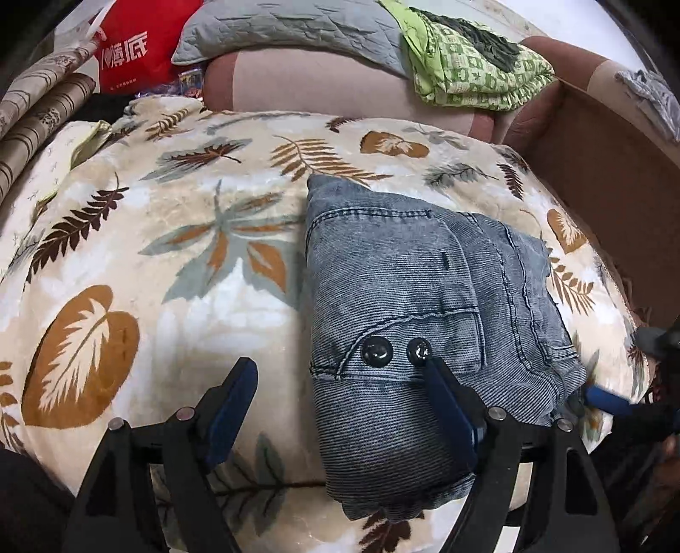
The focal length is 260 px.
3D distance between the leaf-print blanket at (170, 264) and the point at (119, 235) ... 8.8 cm.
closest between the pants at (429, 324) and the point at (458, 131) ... The pants at (429, 324).
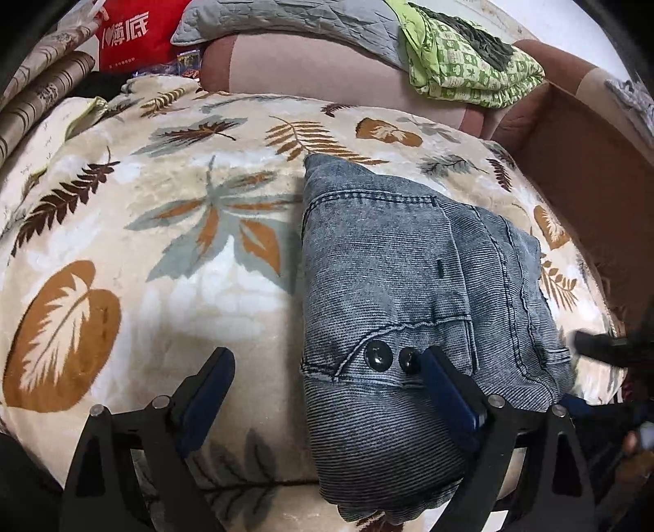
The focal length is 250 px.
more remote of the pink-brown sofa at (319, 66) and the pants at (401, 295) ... The pink-brown sofa.
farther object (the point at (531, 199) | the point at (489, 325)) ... The point at (531, 199).
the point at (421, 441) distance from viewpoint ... 8.2 cm.
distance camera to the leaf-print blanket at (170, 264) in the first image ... 17.9 cm.
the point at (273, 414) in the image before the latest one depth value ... 13.1 cm.
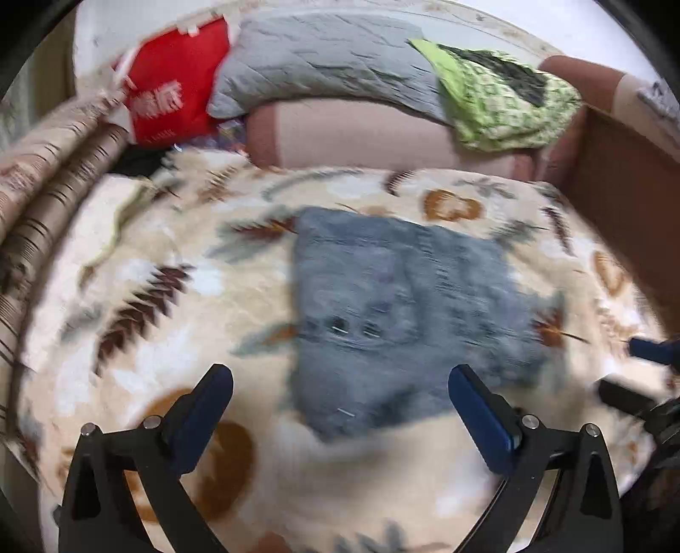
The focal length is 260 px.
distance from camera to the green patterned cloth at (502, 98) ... 38.1 cm.
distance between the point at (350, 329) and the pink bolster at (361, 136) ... 50.9 cm.
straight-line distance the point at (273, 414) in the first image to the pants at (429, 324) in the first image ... 9.7 cm.
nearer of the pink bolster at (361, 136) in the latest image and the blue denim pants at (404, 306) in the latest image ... The blue denim pants.
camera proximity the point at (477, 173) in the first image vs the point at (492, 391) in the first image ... The point at (492, 391) in the first image.
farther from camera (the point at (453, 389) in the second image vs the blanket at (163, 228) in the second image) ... The blanket at (163, 228) in the second image.
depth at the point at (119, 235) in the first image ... 18.6 cm.
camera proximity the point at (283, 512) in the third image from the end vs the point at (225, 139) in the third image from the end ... The point at (283, 512) in the third image from the end.
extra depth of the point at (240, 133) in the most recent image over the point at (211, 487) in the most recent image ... 39.8 cm.
